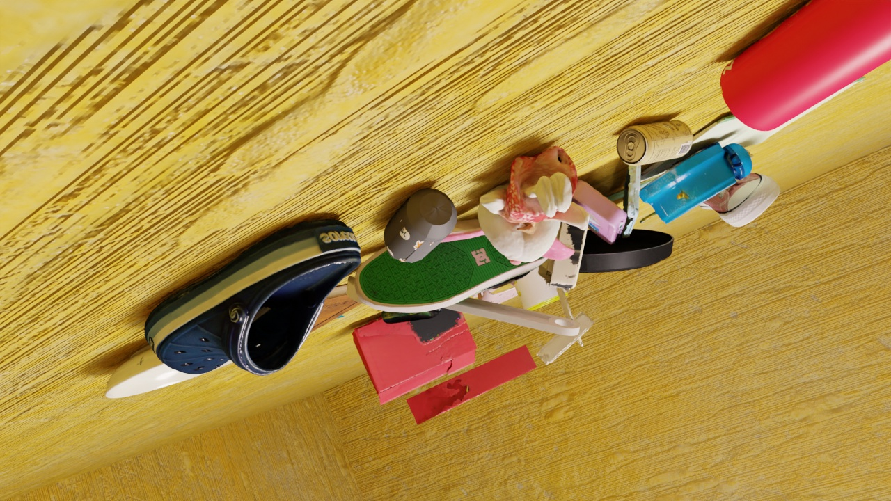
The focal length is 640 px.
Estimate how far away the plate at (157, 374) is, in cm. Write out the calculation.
Edges: (109, 398), (190, 373)
Physical size across the line of sight ≈ 9.9 cm
Apparent size = √((190 - 109)² + (398 - 373)²) = 85 px
Depth = focal length · physical size / apparent size = 640 · 9.9 / 85 = 74.5 cm
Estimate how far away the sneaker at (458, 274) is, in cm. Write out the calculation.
Edges: (348, 289), (545, 258)
Physical size across the line of sight ≈ 22.5 cm
Apparent size = √((545 - 348)² + (289 - 258)²) = 199 px
Depth = focal length · physical size / apparent size = 640 · 22.5 / 199 = 72.4 cm
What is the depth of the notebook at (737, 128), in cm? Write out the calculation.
Edges: (641, 180), (862, 79)
Physical size across the line of sight ≈ 32.2 cm
Apparent size = √((862 - 641)² + (180 - 79)²) = 243 px
Depth = focal length · physical size / apparent size = 640 · 32.2 / 243 = 84.8 cm
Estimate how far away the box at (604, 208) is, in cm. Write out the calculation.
Edges: (573, 194), (628, 236)
Physical size across the line of sight ≈ 8.9 cm
Apparent size = √((628 - 573)² + (236 - 194)²) = 69 px
Depth = focal length · physical size / apparent size = 640 · 8.9 / 69 = 82.6 cm
